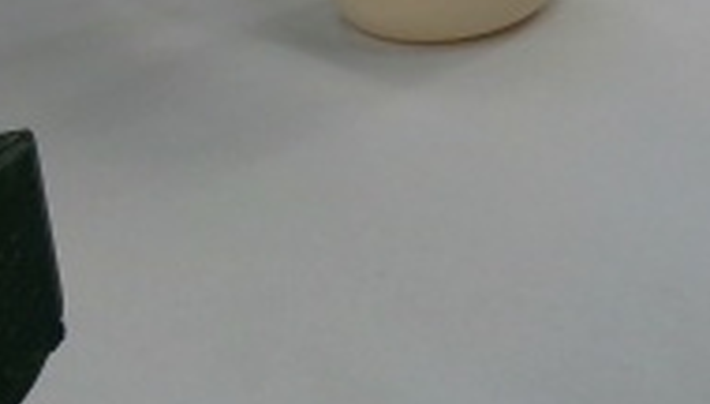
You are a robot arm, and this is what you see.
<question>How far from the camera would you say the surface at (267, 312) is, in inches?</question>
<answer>around 8.5 in</answer>
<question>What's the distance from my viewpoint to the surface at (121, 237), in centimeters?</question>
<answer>around 25.3 cm</answer>
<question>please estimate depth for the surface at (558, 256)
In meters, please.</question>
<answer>around 0.216 m</answer>
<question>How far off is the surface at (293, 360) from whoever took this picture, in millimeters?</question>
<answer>around 201 mm</answer>
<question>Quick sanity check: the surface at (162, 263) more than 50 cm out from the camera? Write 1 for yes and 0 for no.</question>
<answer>0</answer>
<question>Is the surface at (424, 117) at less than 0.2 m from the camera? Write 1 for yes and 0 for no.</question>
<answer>0</answer>
